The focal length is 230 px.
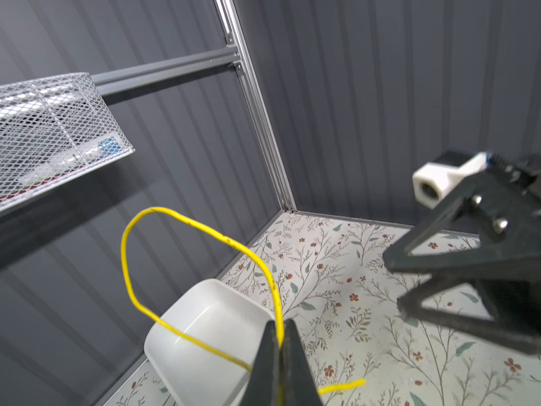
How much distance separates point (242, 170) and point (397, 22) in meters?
0.46

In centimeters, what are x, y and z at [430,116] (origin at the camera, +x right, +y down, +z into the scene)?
(31.3, -15.7, 43.0)

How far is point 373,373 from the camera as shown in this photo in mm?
317

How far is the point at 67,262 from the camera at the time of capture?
0.41 m

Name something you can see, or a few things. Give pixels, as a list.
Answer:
- thin yellow wire (200,225)

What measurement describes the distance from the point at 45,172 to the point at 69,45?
224 mm

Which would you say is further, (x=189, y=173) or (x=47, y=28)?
(x=189, y=173)

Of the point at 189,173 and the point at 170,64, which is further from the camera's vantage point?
the point at 189,173

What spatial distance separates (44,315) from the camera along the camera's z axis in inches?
15.38

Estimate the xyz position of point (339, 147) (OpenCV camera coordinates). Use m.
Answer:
(0.181, -0.136, 0.585)

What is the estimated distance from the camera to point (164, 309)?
537 mm

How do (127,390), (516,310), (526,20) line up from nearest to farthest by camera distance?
(516,310) → (526,20) → (127,390)

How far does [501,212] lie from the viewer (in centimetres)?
12.1

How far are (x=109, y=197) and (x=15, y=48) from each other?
0.23 meters

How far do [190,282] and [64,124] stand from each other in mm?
400

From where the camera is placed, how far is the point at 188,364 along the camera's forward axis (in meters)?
0.42

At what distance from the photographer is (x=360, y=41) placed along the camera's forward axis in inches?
17.37

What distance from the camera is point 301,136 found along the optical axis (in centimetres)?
64.2
